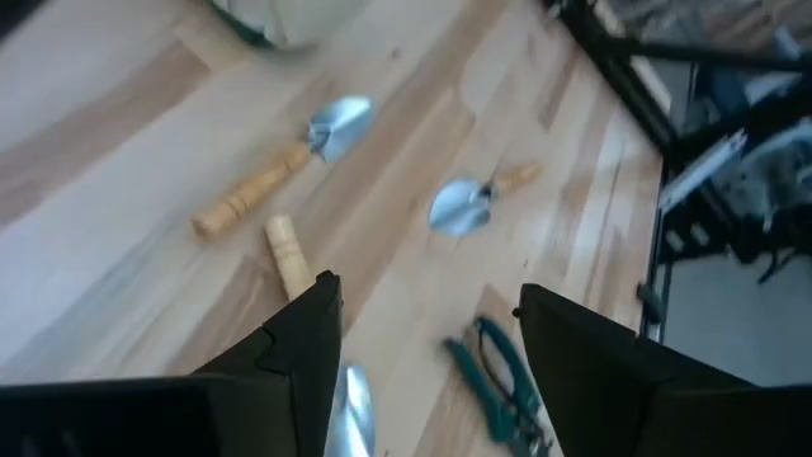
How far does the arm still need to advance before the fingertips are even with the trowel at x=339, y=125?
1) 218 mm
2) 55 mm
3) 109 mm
1
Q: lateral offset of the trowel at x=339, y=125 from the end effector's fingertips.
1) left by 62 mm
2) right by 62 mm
1
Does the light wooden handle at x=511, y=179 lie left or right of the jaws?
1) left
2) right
2
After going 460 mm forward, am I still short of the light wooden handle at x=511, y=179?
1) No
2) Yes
1
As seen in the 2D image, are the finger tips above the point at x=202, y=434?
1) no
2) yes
2
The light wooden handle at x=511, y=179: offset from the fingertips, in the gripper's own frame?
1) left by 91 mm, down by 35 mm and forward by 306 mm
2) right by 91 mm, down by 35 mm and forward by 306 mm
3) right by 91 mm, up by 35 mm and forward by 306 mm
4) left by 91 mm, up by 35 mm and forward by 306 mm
2
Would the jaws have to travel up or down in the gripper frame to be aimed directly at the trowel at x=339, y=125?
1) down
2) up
2
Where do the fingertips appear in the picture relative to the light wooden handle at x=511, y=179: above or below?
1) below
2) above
1
